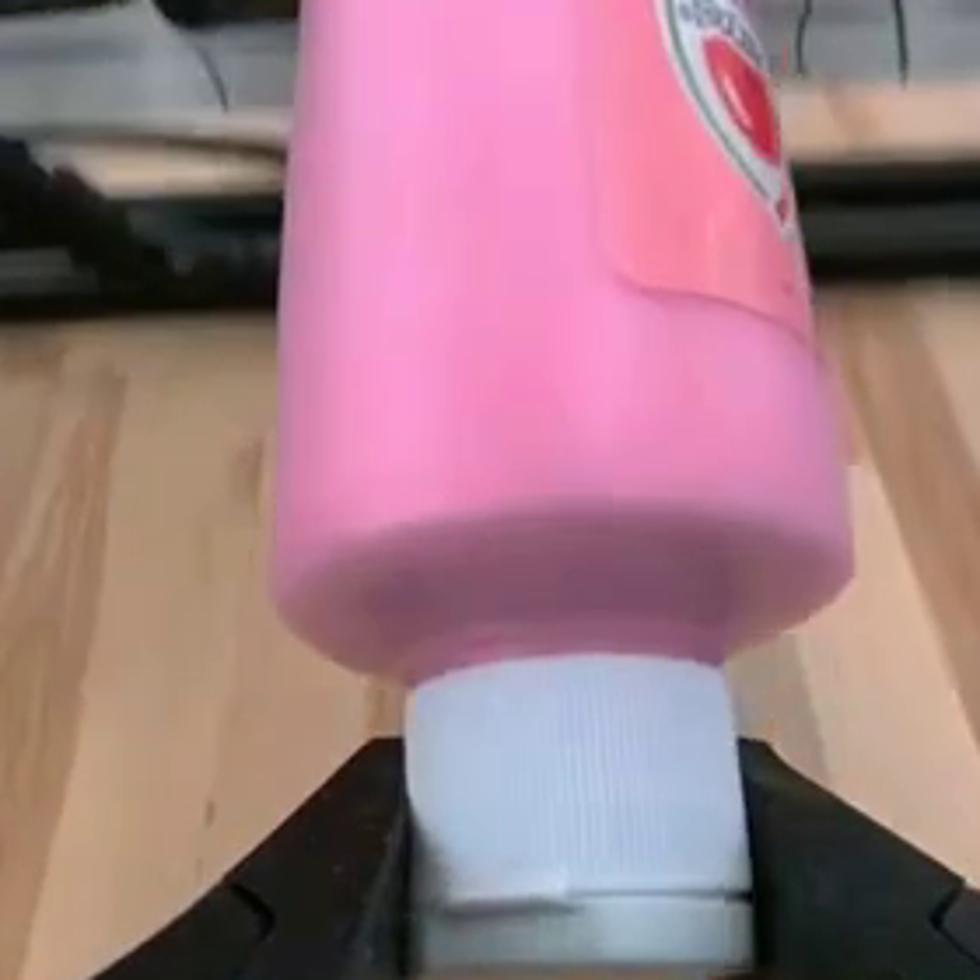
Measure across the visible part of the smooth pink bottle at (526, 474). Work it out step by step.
Actual size ~ 4.8 cm
Opposite edges: (278, 474), (841, 474)
Size in pixels = 841 - 278 = 563 px
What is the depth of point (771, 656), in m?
0.343
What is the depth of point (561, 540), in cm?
8.7
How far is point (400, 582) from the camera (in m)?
0.092
